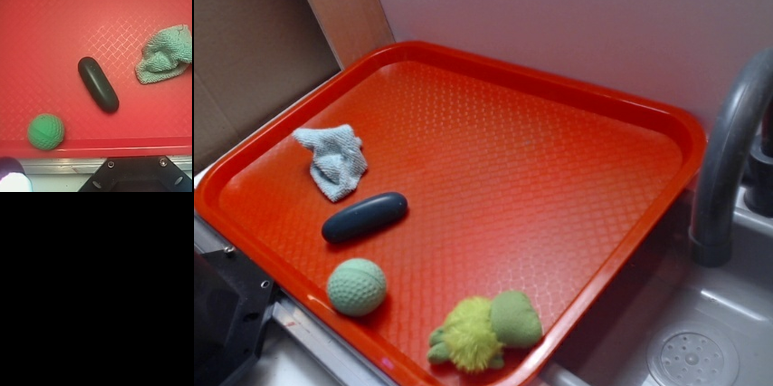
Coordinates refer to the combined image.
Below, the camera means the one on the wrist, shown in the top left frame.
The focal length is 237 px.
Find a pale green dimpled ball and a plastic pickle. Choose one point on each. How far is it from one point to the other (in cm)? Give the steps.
Pale green dimpled ball: pixel (45, 130), depth: about 25.1 cm
Plastic pickle: pixel (97, 84), depth: about 26.4 cm
Offset in the image plane: about 7.4 cm
Depth offset = 26.4 - 25.1 = 1.3 cm
Straight-line distance = sqrt(offset in the image plane^2 + depth offset^2) = sqrt(7.4^2 + 1.3^2) = 7.5 cm
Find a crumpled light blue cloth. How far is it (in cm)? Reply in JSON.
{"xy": [170, 54], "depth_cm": 25.0}
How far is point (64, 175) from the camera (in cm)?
27.2
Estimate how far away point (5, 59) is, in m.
0.284
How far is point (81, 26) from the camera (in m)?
0.286
